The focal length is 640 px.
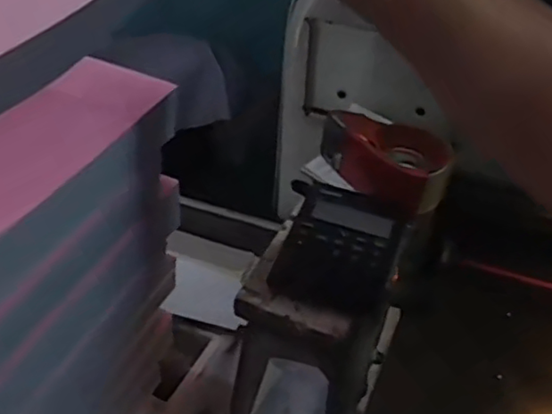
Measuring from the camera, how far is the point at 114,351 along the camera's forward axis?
2.165ft

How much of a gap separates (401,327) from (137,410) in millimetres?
376

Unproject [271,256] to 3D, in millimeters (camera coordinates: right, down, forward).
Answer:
(-4, 48, 611)

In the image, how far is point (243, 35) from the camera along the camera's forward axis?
132.8 cm

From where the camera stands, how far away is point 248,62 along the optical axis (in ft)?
4.582

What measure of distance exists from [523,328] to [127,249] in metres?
0.756

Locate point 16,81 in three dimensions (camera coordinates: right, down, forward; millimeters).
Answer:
(-140, -67, 340)

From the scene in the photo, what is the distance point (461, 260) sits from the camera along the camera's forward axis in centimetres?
107.5

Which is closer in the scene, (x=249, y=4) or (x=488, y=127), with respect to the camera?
(x=488, y=127)

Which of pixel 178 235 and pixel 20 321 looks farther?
pixel 178 235

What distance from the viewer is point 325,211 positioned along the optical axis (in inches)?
26.47

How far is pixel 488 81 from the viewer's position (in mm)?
379

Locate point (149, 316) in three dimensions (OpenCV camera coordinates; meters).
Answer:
(-0.144, 0.124, 0.721)

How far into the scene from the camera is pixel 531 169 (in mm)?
375

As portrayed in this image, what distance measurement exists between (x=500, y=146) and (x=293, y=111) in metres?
0.499

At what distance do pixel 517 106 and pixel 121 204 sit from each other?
1.123 feet

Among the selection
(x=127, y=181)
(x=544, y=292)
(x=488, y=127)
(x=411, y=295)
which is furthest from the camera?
(x=544, y=292)

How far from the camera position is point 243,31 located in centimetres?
131.6

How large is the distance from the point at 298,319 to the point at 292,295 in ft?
0.085

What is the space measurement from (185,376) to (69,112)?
441 mm

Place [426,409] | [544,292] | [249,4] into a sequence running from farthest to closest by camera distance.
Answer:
[249,4] → [544,292] → [426,409]

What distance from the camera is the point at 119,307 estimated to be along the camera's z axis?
2.067 feet

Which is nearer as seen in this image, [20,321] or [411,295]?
[20,321]
